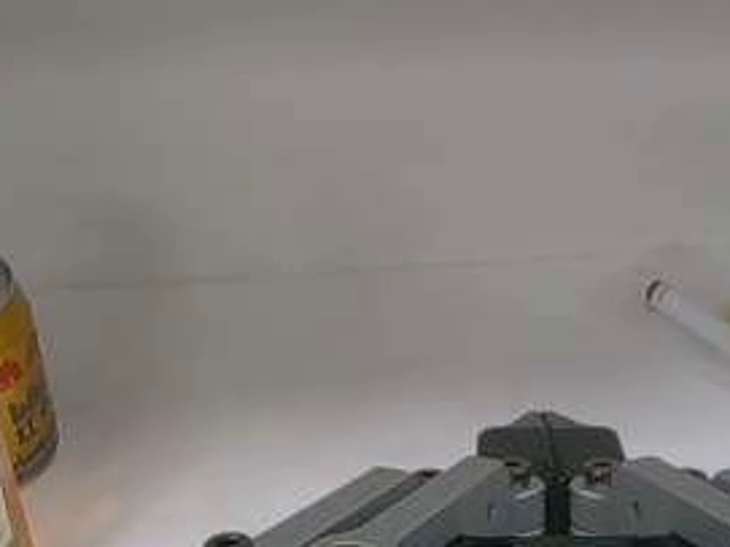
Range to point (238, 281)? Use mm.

597 mm

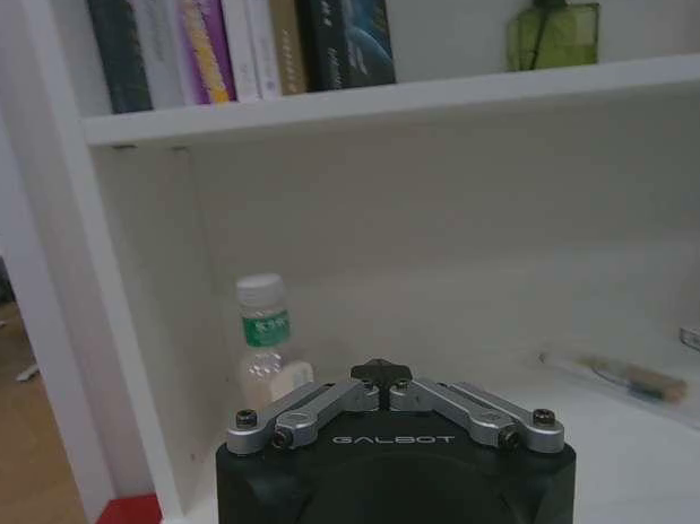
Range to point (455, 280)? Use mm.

576 mm

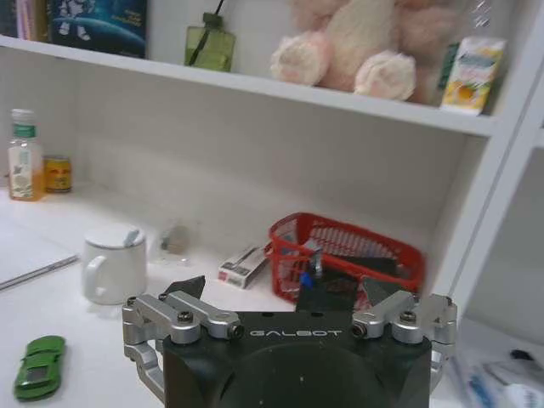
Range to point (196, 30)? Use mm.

675 mm

